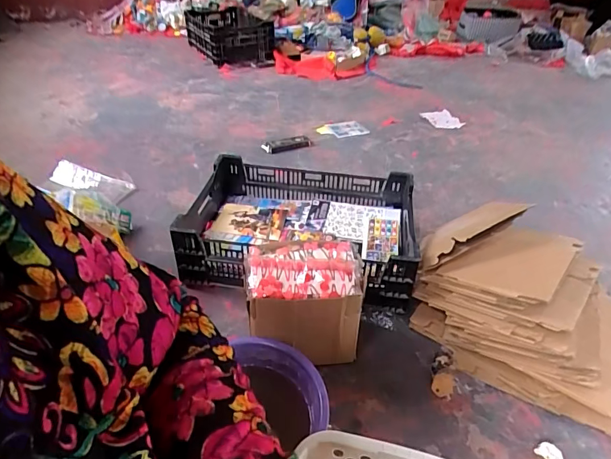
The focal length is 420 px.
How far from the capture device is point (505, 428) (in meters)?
0.840

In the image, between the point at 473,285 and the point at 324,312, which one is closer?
the point at 324,312

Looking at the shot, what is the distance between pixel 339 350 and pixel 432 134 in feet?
4.381

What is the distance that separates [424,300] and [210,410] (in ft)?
2.734

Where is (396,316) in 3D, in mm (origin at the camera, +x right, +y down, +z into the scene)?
(230, 220, 1055)

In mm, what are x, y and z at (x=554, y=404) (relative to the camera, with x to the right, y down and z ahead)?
(514, 361, 861)

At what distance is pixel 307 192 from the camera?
1.349 meters

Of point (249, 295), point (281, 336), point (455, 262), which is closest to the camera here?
point (249, 295)

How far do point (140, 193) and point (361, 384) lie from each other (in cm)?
105.7

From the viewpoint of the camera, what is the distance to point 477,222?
100.8 cm

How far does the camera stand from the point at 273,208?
130.9 centimetres

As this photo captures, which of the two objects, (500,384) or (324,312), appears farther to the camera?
(500,384)

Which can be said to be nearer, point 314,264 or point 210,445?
point 210,445

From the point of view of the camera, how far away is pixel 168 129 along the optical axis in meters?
2.007

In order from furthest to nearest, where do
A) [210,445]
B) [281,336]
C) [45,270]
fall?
[281,336], [210,445], [45,270]

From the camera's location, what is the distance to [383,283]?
3.296 feet

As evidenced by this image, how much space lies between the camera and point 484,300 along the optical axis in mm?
900

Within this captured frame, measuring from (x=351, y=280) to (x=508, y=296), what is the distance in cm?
33.5

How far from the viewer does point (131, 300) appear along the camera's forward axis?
25.9cm

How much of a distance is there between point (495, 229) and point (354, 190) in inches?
18.19

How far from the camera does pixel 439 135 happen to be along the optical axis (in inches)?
75.78

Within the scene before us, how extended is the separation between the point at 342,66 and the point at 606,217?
160.9cm

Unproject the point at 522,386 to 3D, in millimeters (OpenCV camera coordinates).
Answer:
(461, 334, 885)
